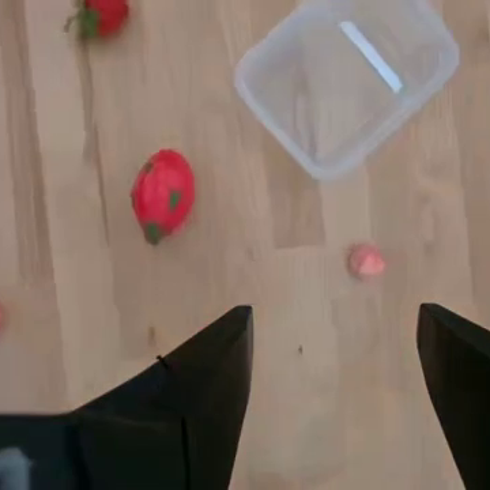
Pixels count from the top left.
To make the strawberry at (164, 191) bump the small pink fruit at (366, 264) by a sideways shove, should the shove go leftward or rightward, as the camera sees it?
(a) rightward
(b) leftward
(a) rightward
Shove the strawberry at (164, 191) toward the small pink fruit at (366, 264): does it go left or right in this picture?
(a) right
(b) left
(a) right
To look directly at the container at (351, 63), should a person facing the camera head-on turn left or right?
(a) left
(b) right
(a) left
